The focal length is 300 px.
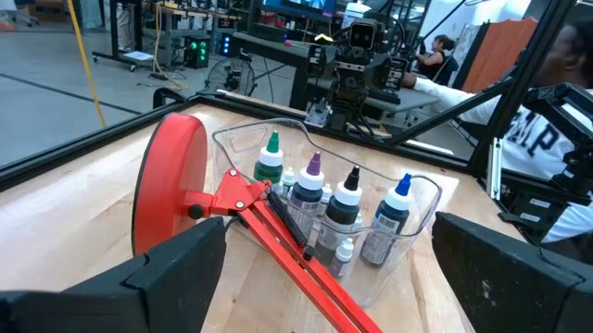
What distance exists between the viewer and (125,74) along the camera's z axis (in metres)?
3.700

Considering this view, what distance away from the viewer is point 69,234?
1.011ft

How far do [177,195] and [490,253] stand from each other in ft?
0.696

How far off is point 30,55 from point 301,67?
13.555 feet

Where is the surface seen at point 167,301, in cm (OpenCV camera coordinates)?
(-3.0, 3.0, 6.8)

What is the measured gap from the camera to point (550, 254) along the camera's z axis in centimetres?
7.0

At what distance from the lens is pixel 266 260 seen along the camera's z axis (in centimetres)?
33.6

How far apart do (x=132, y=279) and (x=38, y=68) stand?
431.9 cm

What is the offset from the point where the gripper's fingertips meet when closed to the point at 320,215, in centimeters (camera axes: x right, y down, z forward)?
(1.5, 3.6, 24.8)

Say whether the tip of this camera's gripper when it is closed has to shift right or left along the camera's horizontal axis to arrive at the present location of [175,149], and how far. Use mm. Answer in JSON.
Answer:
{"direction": "left", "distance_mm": 105}

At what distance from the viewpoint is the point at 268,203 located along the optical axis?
27.4 centimetres

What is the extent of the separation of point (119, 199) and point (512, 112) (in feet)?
2.551

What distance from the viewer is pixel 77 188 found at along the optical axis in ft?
1.226

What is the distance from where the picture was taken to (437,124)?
0.710 metres

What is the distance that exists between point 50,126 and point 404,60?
2.652 metres

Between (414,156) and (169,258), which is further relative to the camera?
(414,156)

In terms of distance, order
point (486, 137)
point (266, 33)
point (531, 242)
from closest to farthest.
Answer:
point (531, 242), point (486, 137), point (266, 33)

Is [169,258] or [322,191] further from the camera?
[322,191]

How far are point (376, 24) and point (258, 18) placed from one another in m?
0.838

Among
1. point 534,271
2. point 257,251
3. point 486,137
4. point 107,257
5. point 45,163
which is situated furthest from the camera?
point 486,137

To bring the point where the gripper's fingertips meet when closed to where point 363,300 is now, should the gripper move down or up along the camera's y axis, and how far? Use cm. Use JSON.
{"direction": "down", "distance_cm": 11.9}

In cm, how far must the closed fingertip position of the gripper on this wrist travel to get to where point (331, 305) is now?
15.1

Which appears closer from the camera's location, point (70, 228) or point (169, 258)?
point (169, 258)

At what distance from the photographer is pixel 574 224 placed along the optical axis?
0.739 m

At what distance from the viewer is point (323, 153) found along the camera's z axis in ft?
2.117

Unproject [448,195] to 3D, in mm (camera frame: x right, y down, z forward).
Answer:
(299, 52, 597)

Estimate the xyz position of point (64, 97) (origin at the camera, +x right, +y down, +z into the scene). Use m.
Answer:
(-2.160, -0.666, 2.729)
